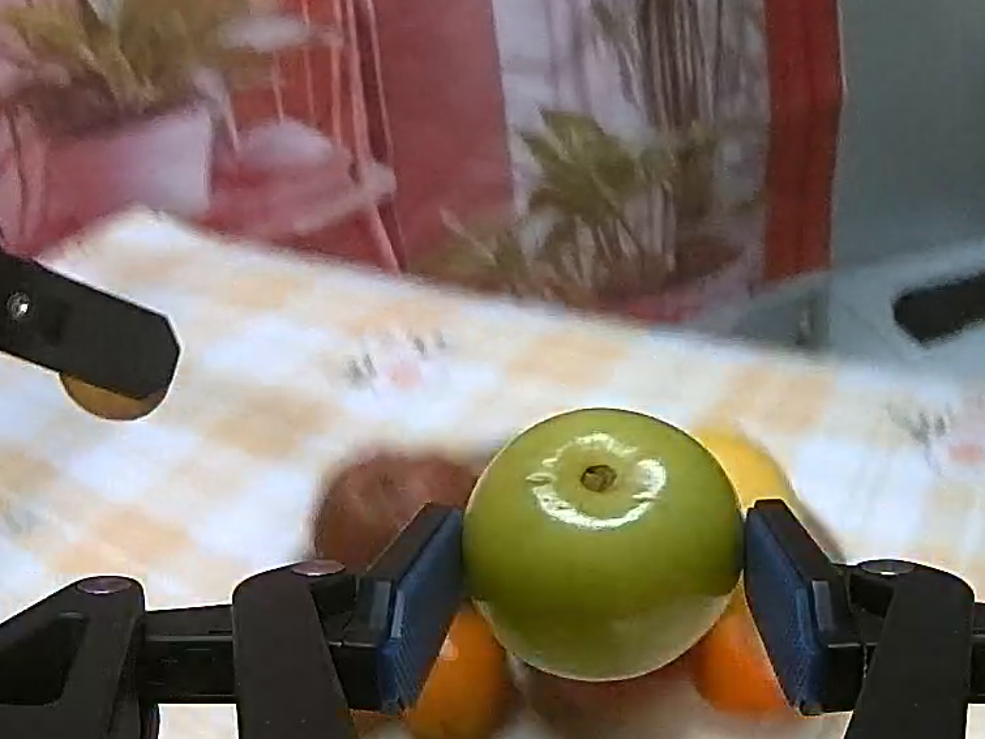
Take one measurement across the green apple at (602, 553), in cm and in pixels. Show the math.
Actual size ≈ 4.0 cm
Opposite edges: (602, 409), (602, 679)
Size in the image = 679 − 409 = 270 px
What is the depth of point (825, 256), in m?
1.131
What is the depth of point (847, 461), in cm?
39.4
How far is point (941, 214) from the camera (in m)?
1.548
